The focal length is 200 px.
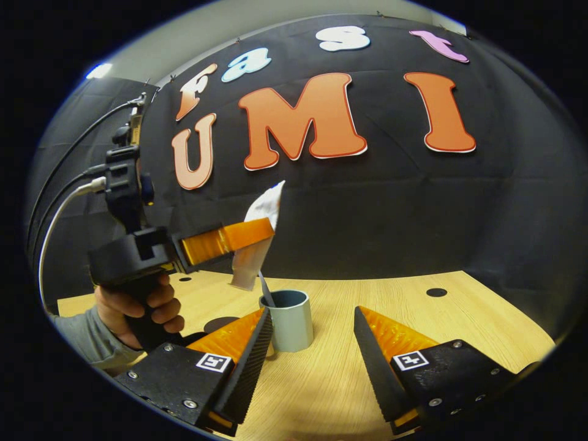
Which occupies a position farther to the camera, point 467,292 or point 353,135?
point 353,135

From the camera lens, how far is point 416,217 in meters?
0.423

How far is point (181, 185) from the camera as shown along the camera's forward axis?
2.327ft

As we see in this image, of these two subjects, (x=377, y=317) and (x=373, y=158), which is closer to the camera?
(x=377, y=317)

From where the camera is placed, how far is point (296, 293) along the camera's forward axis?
0.921 feet

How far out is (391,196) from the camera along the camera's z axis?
43.8 centimetres

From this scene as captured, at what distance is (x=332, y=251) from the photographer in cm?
53.4

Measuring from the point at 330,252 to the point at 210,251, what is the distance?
44.6 cm

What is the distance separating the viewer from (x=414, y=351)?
5.8 cm

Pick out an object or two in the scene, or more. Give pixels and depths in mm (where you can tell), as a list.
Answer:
- thin toothbrush handle [265,287]
- toothpaste tube [262,211]
- dark round coaster [220,323]
- wooden desktop [406,306]: 300 mm
- grey cup [290,324]: 227 mm

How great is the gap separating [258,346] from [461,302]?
389 millimetres

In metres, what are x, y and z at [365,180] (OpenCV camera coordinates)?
(0.176, -0.114, 0.453)

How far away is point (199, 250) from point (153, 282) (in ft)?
0.198

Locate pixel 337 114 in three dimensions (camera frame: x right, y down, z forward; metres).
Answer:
(0.105, -0.309, 0.425)

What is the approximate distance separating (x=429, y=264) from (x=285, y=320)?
0.433 meters

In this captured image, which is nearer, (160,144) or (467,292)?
(467,292)

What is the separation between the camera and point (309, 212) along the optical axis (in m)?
0.533

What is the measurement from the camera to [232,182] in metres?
0.604
